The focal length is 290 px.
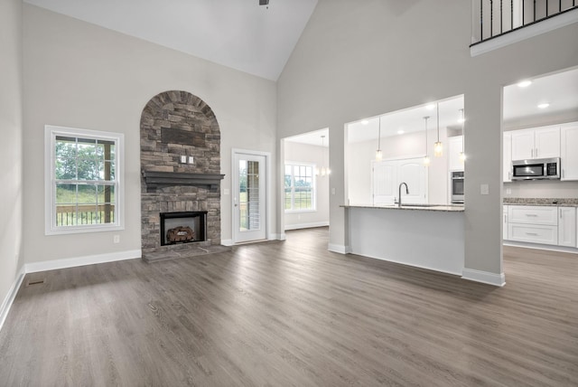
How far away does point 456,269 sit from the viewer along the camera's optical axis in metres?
4.07

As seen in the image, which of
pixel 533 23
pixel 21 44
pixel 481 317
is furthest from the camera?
pixel 21 44

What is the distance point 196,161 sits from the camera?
594cm

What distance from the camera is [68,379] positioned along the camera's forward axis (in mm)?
1841

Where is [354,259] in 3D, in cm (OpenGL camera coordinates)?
(115, -115, -505)

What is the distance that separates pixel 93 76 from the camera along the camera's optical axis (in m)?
4.79

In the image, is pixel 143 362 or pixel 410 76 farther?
pixel 410 76

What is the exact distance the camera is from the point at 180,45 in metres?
5.65

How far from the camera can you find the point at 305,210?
31.8 ft

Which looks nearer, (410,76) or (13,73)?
(13,73)

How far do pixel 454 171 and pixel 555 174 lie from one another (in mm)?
1908

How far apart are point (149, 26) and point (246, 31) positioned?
185 cm

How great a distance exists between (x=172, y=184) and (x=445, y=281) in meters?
4.85

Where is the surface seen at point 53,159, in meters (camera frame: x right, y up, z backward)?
(-3.67, 0.53, -4.48)

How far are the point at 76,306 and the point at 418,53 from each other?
5.50 metres

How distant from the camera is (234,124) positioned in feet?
21.4

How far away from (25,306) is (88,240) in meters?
1.85

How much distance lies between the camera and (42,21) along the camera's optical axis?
14.4ft

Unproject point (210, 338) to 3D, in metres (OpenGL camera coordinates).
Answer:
(-0.63, -1.18, -2.34)

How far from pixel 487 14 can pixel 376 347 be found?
16.5 feet

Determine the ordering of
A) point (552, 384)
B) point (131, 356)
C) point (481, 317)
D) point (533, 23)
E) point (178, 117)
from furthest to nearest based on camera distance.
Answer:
point (178, 117)
point (533, 23)
point (481, 317)
point (131, 356)
point (552, 384)

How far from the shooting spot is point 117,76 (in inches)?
198

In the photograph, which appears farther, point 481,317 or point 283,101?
point 283,101
